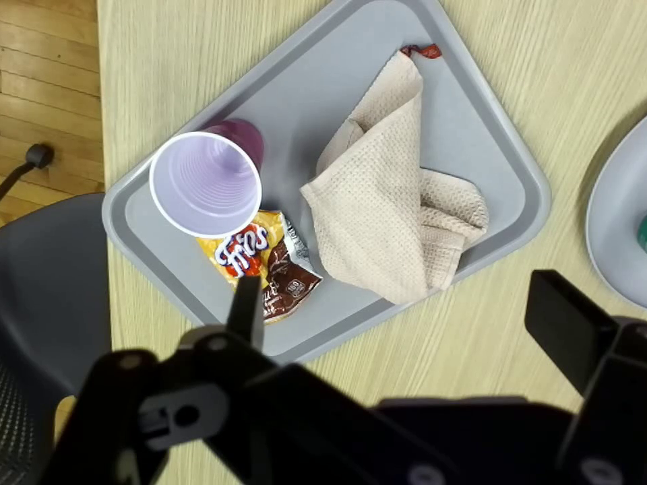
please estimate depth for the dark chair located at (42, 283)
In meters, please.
0.953 meters
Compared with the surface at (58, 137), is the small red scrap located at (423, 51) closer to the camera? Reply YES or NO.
YES
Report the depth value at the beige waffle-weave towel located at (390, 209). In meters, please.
0.440 meters
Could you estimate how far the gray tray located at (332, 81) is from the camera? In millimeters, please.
466 millimeters
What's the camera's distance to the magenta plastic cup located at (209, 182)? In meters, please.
0.481 meters
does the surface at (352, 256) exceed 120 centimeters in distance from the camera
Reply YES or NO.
NO
